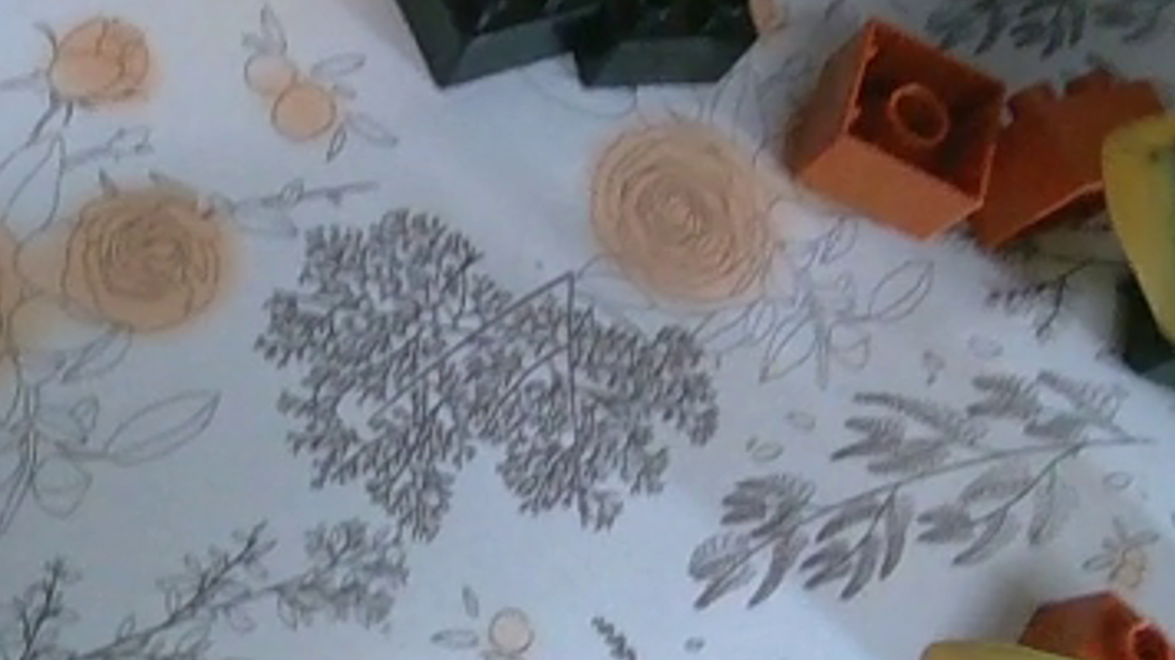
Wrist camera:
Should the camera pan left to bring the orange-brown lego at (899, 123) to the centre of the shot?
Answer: no
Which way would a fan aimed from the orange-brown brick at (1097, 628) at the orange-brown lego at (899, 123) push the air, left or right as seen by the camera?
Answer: left
